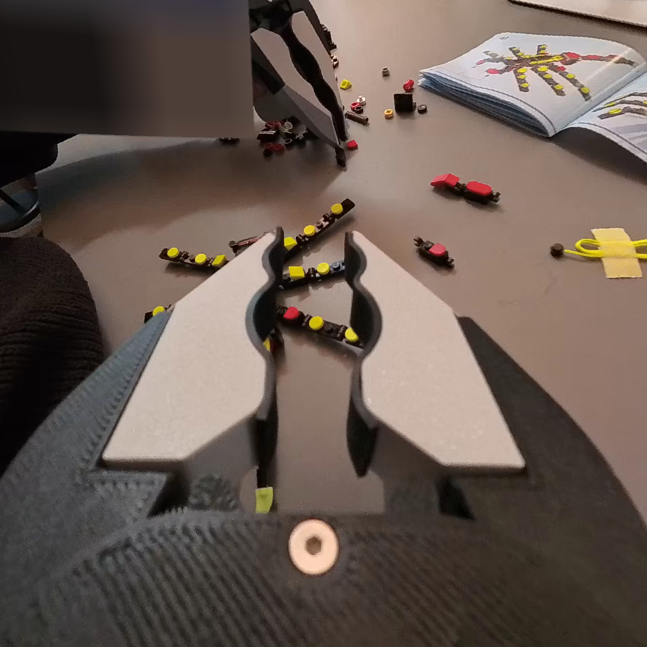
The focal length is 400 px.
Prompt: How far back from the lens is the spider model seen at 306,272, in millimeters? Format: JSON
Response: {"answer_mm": 260}

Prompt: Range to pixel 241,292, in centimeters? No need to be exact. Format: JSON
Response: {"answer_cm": 10}

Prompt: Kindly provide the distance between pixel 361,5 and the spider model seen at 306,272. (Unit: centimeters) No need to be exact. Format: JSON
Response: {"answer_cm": 42}

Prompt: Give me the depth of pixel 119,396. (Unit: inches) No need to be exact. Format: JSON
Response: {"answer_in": 3}

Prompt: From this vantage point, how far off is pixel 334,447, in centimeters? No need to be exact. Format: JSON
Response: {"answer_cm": 20}

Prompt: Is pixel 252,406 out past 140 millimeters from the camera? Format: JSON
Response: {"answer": false}

